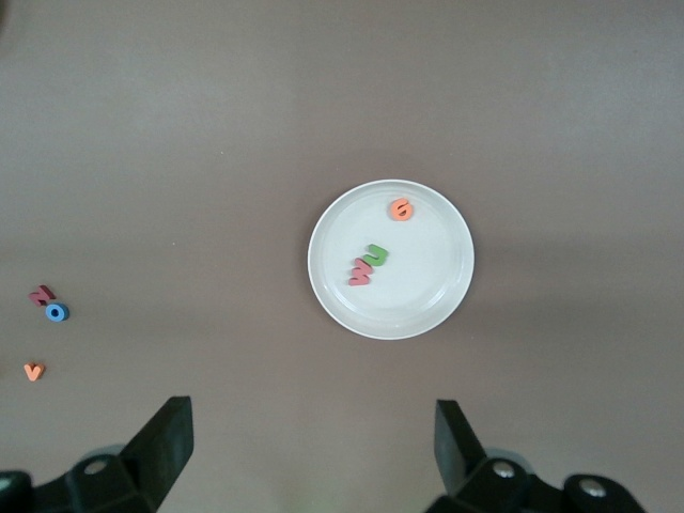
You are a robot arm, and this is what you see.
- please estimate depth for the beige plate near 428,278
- 51.9 cm
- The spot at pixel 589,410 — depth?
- 55.9 cm
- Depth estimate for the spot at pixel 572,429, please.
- 56.7 cm
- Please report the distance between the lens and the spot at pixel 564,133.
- 47.5 cm
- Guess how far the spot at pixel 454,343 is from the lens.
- 54.4 cm
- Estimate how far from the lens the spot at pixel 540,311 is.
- 52.8 cm
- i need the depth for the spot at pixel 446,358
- 55.0 cm
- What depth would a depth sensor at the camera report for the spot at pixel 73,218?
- 52.4 cm
